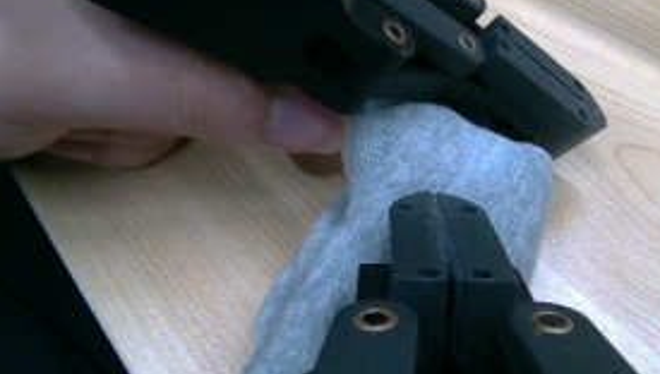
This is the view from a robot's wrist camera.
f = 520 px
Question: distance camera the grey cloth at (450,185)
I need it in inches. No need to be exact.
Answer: 4 inches from the camera.

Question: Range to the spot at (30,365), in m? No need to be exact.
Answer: Depth: 0.21 metres.

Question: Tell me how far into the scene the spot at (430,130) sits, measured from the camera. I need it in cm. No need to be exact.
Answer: I'd say 10 centimetres.

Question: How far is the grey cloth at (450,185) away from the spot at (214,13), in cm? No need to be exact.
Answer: Just about 5 centimetres.

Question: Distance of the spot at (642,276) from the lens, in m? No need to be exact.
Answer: The spot at (642,276) sits about 0.12 metres away.

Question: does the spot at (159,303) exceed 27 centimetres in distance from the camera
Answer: Nope

